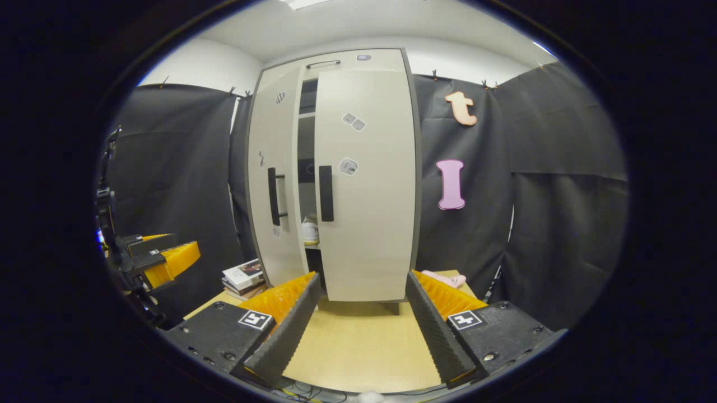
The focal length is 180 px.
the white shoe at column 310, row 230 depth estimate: 45.8 cm
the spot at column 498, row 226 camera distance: 77.7 cm
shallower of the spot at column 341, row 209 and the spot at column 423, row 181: the spot at column 341, row 209
